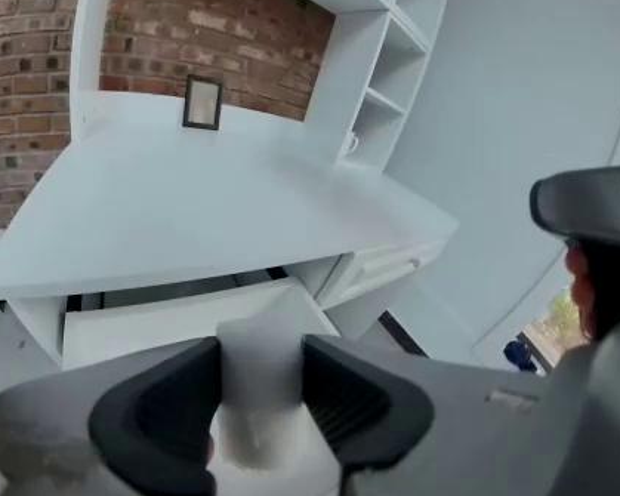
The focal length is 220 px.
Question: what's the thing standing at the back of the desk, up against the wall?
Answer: a small dark picture frame

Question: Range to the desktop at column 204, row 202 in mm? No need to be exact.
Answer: ~248 mm

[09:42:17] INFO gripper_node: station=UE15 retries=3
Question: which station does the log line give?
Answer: station UE15

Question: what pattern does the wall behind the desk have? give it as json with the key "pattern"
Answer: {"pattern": "brick"}

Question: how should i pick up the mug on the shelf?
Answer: take it gently by its handle and lift it clear of the shelf before pulling it out.

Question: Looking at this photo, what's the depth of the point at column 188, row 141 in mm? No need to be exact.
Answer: ~415 mm

